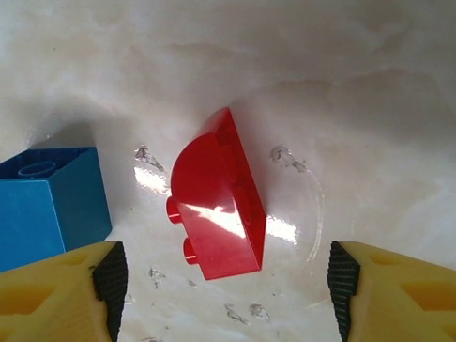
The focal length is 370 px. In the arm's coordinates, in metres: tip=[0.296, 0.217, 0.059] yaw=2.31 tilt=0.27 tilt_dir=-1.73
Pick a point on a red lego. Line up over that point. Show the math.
Red lego: pixel (218, 195)
Spot straight below the gripper: (238, 224)
Gap right in the image ≈ -0.006 m
Gap up in the image ≈ 0.010 m
Image right, in the arm's axes = (cos(yaw), sin(yaw)) = (cos(2.31), sin(2.31)) = (-0.674, 0.739)
Image up, in the arm's axes = (-sin(yaw), cos(yaw)) = (-0.739, -0.674)
Move = gap right × image right + gap up × image up = -0.006 × (-0.674, 0.739) + 0.010 × (-0.739, -0.674) = (-0.003, -0.011) m
Target = tip + move = (0.296, 0.217) + (-0.003, -0.011) = (0.293, 0.206) m
Length of the move = √((-0.003)² + (-0.011)²) = 0.011 m
Already lined up (within 0.02 m)? 0.011 < 0.02, so yes
